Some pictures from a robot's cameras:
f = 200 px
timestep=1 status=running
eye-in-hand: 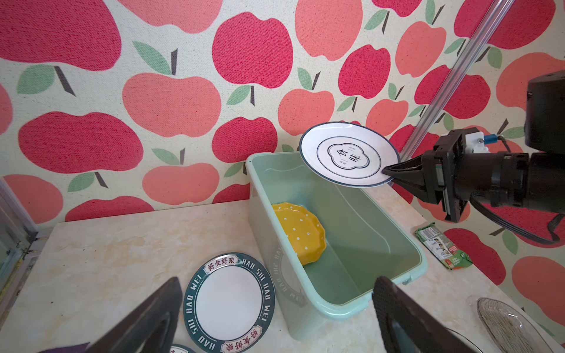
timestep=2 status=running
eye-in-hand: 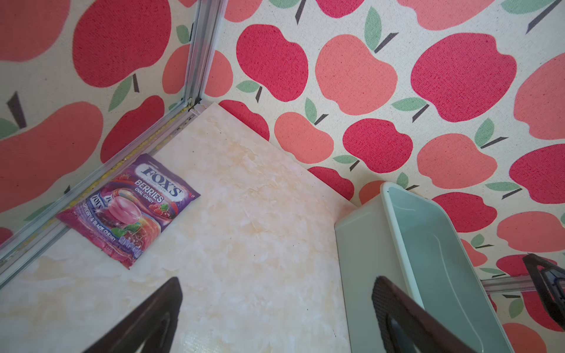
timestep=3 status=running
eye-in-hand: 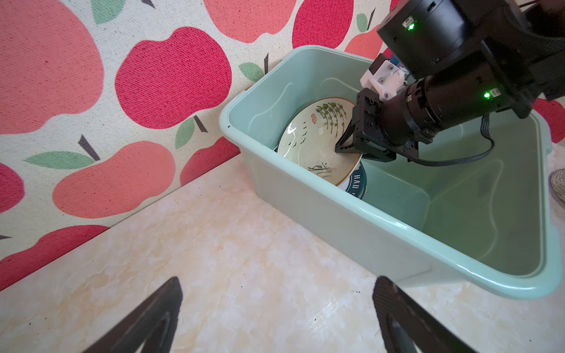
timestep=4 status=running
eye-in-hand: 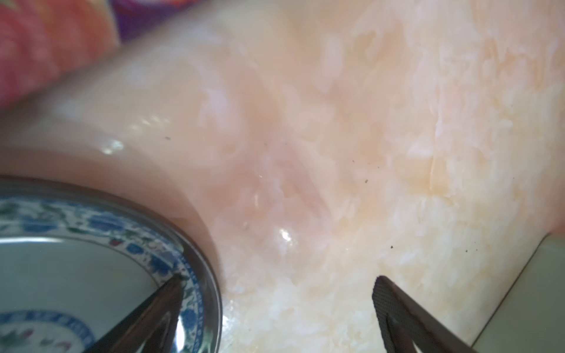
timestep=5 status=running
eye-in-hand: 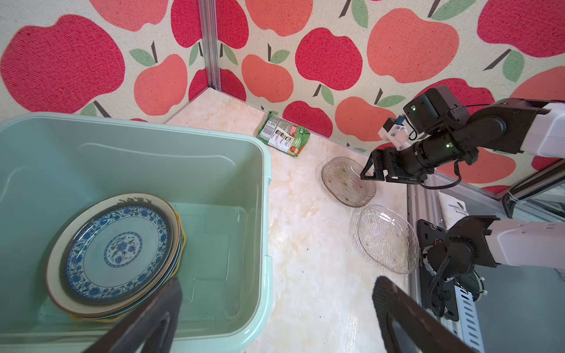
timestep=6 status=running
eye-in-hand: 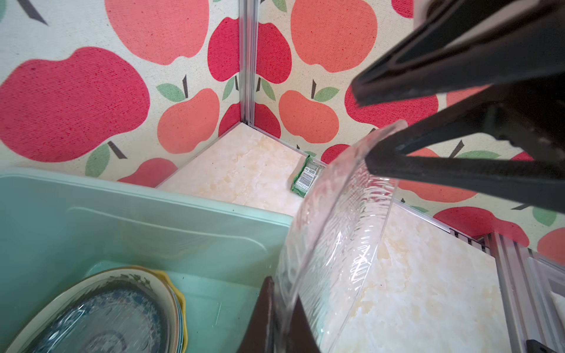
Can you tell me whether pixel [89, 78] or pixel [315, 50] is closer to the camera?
Of the two, pixel [89, 78] and pixel [315, 50], the one nearest the camera is pixel [89, 78].

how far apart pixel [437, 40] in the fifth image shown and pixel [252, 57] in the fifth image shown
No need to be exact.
The distance separating pixel [437, 40] in the fifth image shown and pixel [252, 57] in the fifth image shown is roughly 0.48 m.

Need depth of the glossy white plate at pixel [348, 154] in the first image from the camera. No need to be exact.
The glossy white plate at pixel [348, 154] in the first image has a depth from the camera of 0.37 m.

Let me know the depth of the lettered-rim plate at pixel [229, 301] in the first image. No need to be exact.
The distance from the camera to the lettered-rim plate at pixel [229, 301] in the first image is 0.41 m.

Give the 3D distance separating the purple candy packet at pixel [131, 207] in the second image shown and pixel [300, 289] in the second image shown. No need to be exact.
The 3D distance between the purple candy packet at pixel [131, 207] in the second image shown and pixel [300, 289] in the second image shown comes to 0.36 m.

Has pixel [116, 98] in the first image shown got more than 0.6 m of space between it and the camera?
no

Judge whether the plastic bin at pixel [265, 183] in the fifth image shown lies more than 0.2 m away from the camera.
yes

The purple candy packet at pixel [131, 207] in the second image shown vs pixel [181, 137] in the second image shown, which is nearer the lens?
Between the purple candy packet at pixel [131, 207] in the second image shown and pixel [181, 137] in the second image shown, the one more in the foreground is the purple candy packet at pixel [131, 207] in the second image shown.

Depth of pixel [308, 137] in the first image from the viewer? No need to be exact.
The photo places pixel [308, 137] in the first image at a depth of 0.39 m.

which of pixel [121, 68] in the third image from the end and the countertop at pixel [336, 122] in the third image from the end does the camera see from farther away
Between pixel [121, 68] in the third image from the end and the countertop at pixel [336, 122] in the third image from the end, the more distant from the lens is the countertop at pixel [336, 122] in the third image from the end.

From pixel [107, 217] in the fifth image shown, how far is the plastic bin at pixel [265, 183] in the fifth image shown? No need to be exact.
distance from pixel [107, 217] in the fifth image shown to the plastic bin at pixel [265, 183] in the fifth image shown is roughly 0.30 m

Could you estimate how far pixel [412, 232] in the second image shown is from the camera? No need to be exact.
Pixel [412, 232] in the second image shown has a depth from the camera of 0.57 m.

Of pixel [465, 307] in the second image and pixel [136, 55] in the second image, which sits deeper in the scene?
Between pixel [465, 307] in the second image and pixel [136, 55] in the second image, the one lying at greater depth is pixel [465, 307] in the second image.

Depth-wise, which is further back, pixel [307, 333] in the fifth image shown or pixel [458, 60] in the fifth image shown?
Of pixel [307, 333] in the fifth image shown and pixel [458, 60] in the fifth image shown, the camera is farther from pixel [458, 60] in the fifth image shown.

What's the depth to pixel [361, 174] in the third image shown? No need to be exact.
Pixel [361, 174] in the third image shown lies at roughly 0.38 m from the camera.

